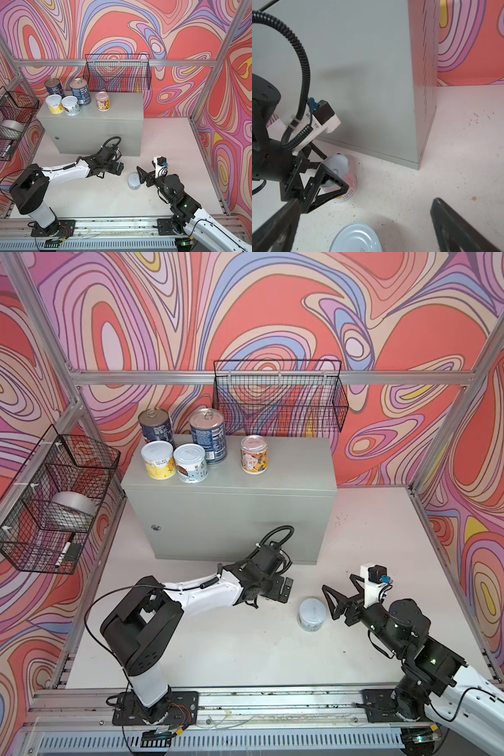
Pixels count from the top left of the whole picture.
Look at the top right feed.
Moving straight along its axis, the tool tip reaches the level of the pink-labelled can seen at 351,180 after 0.158 metres.
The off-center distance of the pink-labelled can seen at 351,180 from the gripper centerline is 0.025 metres to the left.
